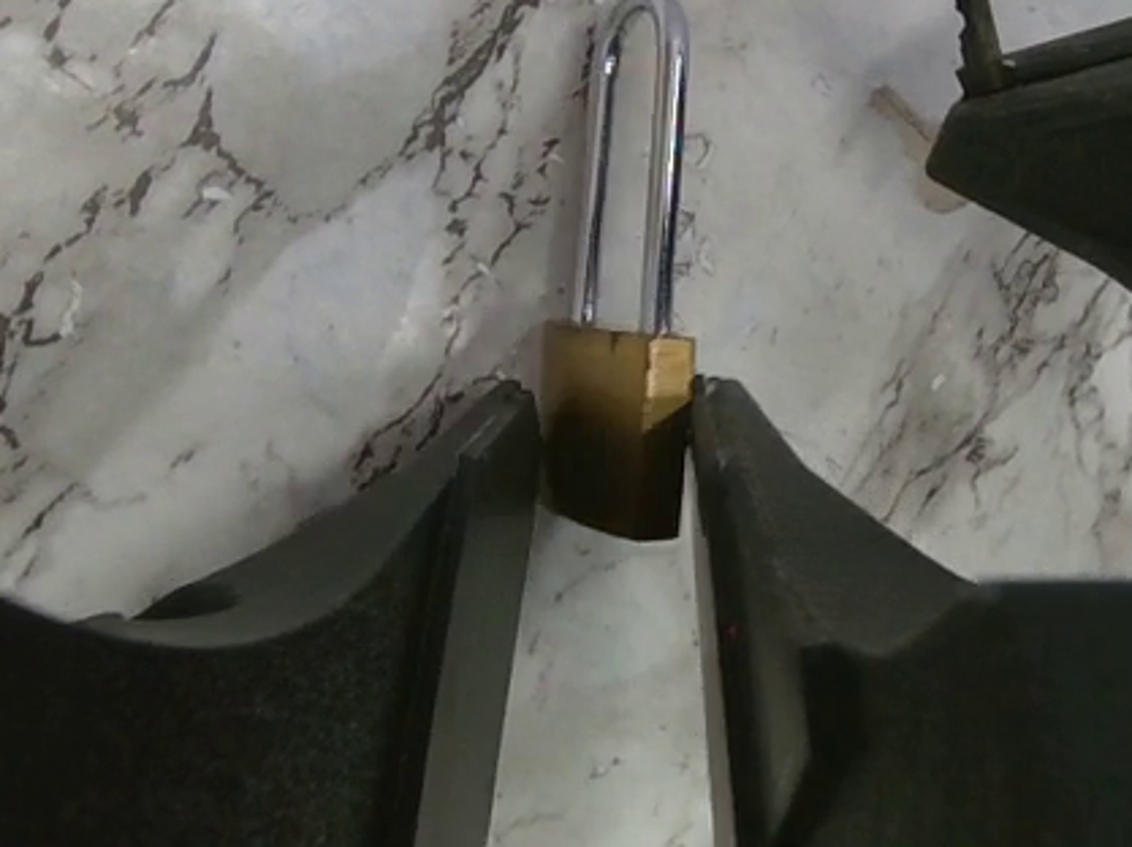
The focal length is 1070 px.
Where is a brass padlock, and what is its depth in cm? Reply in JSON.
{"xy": [617, 389], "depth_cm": 13.6}
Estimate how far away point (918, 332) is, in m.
0.198
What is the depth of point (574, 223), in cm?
15.9
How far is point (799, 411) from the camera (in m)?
0.183
